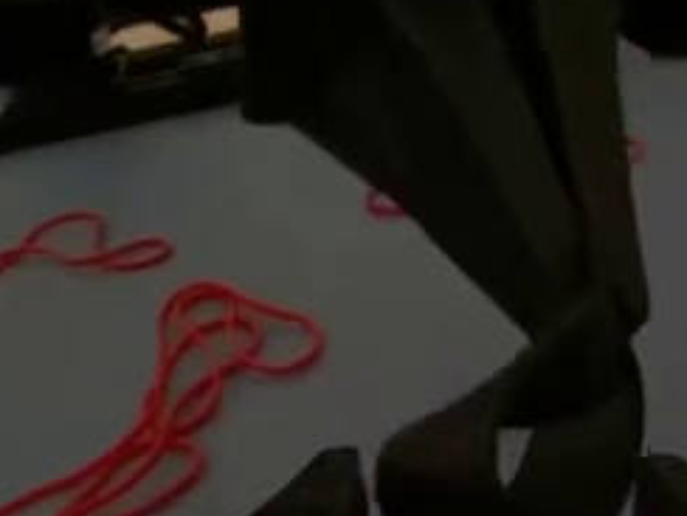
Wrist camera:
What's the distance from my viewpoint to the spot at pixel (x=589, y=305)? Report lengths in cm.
11.7
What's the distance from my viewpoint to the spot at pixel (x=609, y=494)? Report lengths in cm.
10.4
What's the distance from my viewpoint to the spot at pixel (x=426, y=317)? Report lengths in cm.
33.2
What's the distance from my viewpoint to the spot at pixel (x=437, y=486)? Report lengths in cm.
10.0
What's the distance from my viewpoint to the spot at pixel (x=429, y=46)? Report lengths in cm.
13.4
